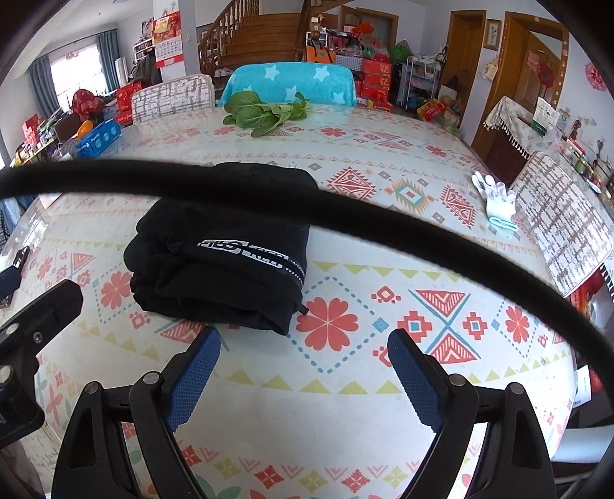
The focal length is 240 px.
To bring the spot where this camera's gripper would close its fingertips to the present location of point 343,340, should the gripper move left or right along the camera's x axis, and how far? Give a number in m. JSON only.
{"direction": "right", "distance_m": 0.034}

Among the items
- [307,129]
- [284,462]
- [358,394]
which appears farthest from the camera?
[307,129]

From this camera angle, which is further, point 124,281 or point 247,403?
point 124,281

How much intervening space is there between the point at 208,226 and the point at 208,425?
17.0 cm

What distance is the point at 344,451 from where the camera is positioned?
0.140 meters

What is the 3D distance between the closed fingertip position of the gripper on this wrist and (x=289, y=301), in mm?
43

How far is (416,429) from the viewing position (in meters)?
0.146

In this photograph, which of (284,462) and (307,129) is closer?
(284,462)

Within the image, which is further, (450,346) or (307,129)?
(307,129)

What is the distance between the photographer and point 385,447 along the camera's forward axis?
13.9 cm

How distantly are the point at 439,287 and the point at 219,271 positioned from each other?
22.2 centimetres

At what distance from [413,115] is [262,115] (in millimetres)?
3463

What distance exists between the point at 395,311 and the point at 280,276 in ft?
0.398

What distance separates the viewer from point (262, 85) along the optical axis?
62.4cm

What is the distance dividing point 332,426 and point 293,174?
245 millimetres

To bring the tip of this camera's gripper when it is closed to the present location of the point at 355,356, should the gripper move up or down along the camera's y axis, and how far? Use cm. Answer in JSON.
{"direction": "down", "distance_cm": 4.2}

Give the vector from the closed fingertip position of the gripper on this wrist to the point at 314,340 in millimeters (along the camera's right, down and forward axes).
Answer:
(9, 30, 68)

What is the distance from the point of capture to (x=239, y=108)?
447mm

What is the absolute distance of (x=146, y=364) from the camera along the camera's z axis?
0.172 meters

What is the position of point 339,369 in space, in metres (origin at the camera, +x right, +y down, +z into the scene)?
(0.030, 0.088, 0.182)

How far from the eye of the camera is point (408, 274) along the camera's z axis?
238 millimetres

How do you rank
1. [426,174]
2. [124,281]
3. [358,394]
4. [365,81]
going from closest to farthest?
[358,394] → [124,281] → [426,174] → [365,81]

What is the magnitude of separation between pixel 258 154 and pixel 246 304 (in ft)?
1.035

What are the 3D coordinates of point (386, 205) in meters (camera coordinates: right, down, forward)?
(0.115, -0.081, 0.305)

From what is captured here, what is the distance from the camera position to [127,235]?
26.7cm

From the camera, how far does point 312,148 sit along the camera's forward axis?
0.396 metres

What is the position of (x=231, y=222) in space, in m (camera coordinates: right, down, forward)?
(-0.061, -0.036, 0.194)
